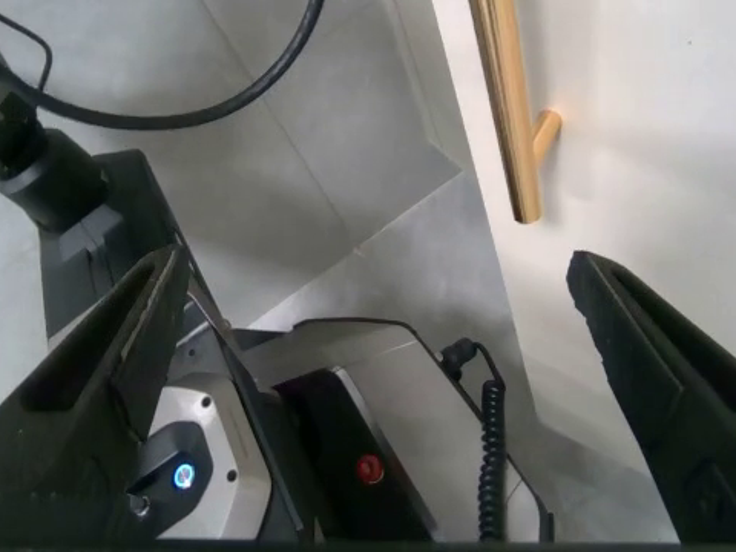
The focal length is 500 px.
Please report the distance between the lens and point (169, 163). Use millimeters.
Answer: It's 710 millimeters away.
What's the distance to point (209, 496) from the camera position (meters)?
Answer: Maybe 0.338 meters.
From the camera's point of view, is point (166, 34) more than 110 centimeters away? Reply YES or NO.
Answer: NO
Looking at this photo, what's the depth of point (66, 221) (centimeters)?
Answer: I'd say 47.4 centimeters.
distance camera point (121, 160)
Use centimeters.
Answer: Point (121, 160) sits about 52.6 centimeters away.
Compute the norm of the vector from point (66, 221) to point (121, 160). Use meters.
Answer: Somewhere around 0.093 meters.
